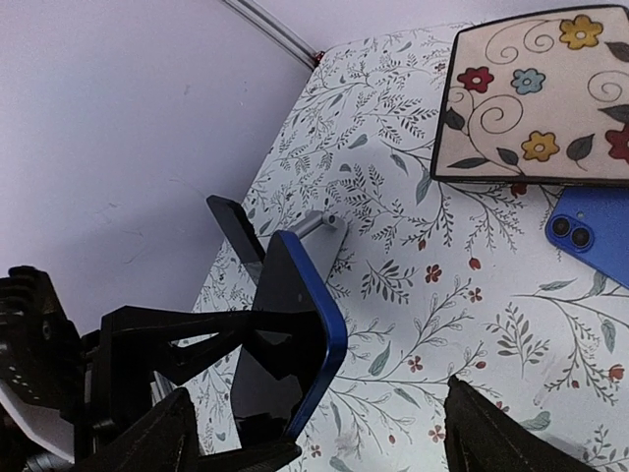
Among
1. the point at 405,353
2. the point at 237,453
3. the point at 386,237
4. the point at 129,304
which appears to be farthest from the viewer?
the point at 129,304

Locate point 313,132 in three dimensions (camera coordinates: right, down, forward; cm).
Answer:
(-0.5, -15.8, 50.3)

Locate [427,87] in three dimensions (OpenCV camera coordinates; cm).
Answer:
(13.4, -17.8, 36.3)

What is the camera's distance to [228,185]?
2.088 ft

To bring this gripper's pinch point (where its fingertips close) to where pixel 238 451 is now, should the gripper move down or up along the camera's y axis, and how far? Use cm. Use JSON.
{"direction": "down", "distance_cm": 3.8}

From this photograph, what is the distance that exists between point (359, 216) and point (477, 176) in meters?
0.144

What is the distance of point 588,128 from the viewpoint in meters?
0.200

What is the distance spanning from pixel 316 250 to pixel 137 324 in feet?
0.845

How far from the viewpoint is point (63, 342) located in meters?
0.100

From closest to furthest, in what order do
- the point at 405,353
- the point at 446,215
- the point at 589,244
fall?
1. the point at 589,244
2. the point at 405,353
3. the point at 446,215

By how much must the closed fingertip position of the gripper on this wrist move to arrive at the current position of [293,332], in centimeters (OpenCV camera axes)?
(-1.0, -1.5, 3.0)

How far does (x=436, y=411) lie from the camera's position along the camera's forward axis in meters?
0.227

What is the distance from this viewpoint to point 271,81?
2.034ft

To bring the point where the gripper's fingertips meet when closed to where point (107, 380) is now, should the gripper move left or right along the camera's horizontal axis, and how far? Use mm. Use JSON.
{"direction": "left", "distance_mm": 101}

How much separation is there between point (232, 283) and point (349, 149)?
0.269 metres

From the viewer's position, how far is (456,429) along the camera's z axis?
0.086 metres

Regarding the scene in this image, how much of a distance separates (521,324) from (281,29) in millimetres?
632

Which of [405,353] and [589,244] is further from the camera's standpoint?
[405,353]

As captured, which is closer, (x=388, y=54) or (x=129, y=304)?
(x=388, y=54)

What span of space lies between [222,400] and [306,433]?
171 millimetres

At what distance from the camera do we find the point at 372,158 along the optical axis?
0.387 m

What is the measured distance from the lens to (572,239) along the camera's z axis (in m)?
0.190

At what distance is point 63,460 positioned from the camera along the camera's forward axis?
0.367ft

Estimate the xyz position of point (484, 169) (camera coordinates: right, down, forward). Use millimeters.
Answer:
(144, -55, 258)

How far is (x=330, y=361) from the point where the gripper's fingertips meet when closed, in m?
0.015

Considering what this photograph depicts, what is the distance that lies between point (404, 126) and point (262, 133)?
356 millimetres

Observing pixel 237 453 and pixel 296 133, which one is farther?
pixel 296 133
